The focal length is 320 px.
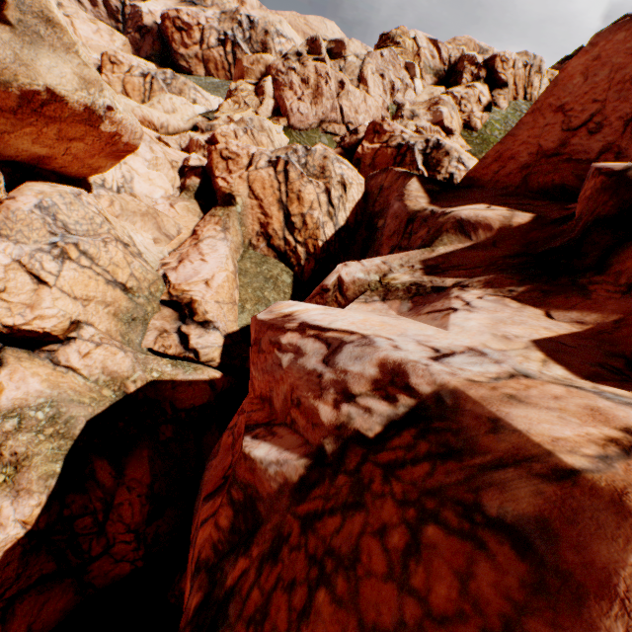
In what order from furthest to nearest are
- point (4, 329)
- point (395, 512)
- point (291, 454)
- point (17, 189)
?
1. point (17, 189)
2. point (4, 329)
3. point (291, 454)
4. point (395, 512)

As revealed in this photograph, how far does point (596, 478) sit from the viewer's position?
95.7 inches

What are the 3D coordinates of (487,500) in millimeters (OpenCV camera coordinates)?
(1502, 1614, 2770)

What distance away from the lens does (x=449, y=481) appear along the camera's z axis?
10.4 ft

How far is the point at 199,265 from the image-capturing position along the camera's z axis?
59.7ft

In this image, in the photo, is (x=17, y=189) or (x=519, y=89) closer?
(x=17, y=189)

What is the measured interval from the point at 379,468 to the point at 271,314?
195 inches

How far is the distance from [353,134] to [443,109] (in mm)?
14864

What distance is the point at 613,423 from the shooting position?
3299 mm

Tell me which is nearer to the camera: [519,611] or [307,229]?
[519,611]

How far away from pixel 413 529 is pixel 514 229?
14.2 m

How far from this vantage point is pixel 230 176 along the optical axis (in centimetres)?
2234

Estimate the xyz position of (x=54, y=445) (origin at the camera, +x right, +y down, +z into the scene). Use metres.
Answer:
(-8.56, 4.26, 10.36)

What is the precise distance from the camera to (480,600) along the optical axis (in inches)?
86.7

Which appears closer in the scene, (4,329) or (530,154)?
(4,329)

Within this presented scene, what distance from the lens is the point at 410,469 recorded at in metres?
3.62

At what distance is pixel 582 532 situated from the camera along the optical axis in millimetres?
2178

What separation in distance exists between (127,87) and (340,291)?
48.8 meters

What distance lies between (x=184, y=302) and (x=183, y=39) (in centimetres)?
8902

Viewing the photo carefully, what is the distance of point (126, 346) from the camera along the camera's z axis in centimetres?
1438

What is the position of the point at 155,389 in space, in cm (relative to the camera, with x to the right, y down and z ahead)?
(-668, 306, 1315)

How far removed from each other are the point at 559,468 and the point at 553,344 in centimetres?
470

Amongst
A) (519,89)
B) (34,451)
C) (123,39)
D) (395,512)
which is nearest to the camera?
(395,512)
